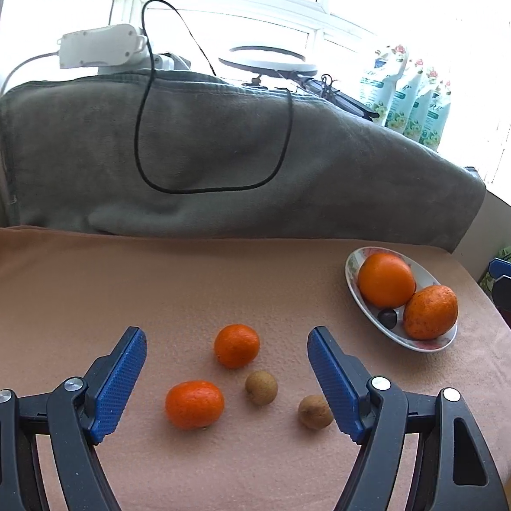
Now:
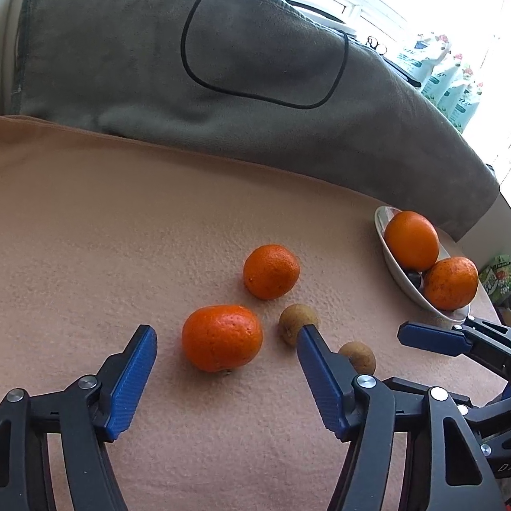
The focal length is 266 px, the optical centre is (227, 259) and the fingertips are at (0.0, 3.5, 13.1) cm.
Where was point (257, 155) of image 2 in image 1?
[227, 232]
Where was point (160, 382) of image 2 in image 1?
[154, 437]
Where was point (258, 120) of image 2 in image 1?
[220, 203]
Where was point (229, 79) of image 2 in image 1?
[187, 171]
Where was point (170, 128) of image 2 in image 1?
[147, 222]
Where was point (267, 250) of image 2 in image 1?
[228, 331]
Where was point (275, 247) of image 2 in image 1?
[235, 327]
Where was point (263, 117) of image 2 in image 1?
[224, 199]
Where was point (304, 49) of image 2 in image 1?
[248, 126]
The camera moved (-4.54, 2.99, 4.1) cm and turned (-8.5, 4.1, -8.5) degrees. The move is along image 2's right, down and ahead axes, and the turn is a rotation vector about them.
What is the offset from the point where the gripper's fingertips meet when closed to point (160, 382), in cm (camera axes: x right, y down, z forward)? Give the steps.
Match in image 1: (154, 437)
Lens distortion: too large to triangulate
Estimated depth ~ 12.1 cm
Right of the camera ~ -3.4 cm
Down from the camera ~ 6.2 cm
Offset = (right, down, depth) - fingertips = (-3.4, 6.2, 12.1) - (0.0, 3.5, 13.1) = (-3.4, 2.7, -1.0) cm
Between the fingers? no
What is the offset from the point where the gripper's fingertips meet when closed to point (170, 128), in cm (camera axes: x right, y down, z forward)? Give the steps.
Match in image 1: (147, 222)
Lens distortion: too large to triangulate
Estimated depth ~ 23.7 cm
Right of the camera ~ -5.7 cm
Down from the camera ~ -13.0 cm
Offset = (right, down, depth) - fingertips = (-5.7, -13.0, 23.7) - (0.0, 3.5, 13.1) = (-5.7, -16.5, 10.6) cm
Between the fingers? no
